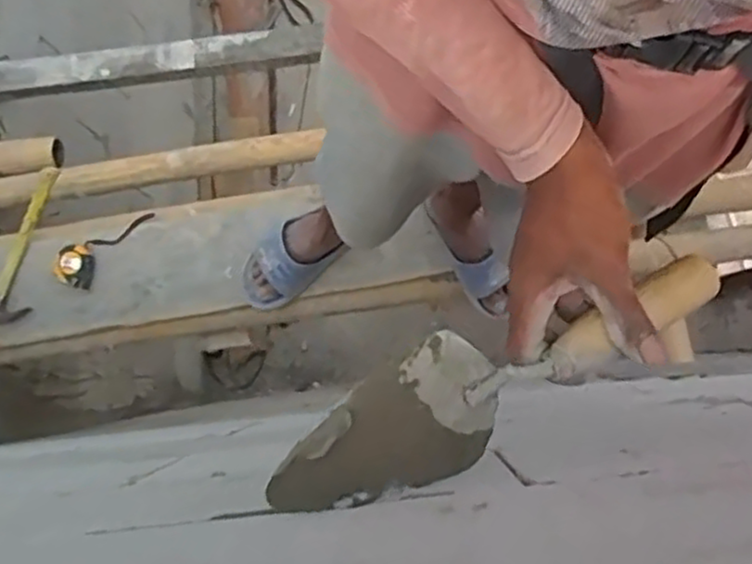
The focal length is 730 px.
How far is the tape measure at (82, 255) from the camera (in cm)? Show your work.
Edge pixels: (149, 211), (78, 289)
True size ≈ 18.6 cm
Size in pixels = √((149 - 78)² + (289 - 211)²) = 105 px
Depth = focal length · true size / size in pixels = 730 · 18.6 / 105 = 129.3 cm
